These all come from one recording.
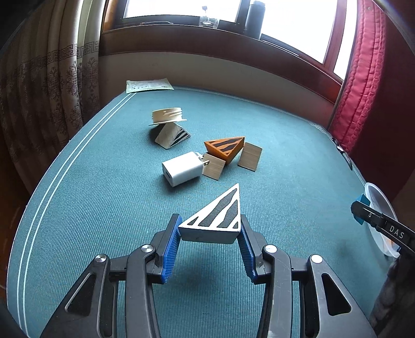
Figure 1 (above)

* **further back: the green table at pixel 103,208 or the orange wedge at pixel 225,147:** the orange wedge
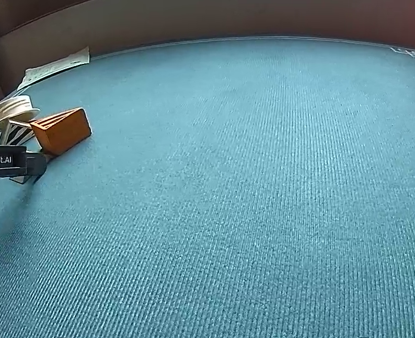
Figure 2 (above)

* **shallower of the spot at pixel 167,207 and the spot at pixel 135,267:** the spot at pixel 135,267
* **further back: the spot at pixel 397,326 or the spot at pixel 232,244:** the spot at pixel 232,244
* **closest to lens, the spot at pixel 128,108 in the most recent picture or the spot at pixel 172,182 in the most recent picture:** the spot at pixel 172,182 in the most recent picture
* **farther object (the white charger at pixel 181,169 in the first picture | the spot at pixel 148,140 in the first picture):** the spot at pixel 148,140 in the first picture
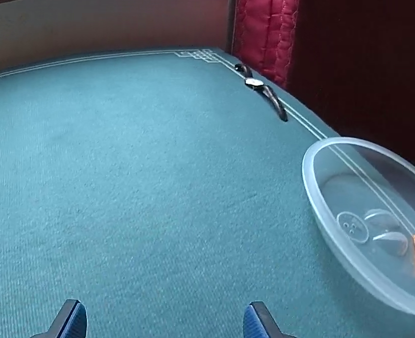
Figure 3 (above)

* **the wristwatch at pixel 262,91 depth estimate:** 47.3 centimetres
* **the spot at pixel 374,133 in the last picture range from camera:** 72.2 centimetres
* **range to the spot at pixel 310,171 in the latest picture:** 26.7 centimetres
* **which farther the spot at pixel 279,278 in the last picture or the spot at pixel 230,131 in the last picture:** the spot at pixel 230,131 in the last picture
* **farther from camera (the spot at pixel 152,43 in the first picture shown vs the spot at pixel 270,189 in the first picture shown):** the spot at pixel 152,43 in the first picture shown
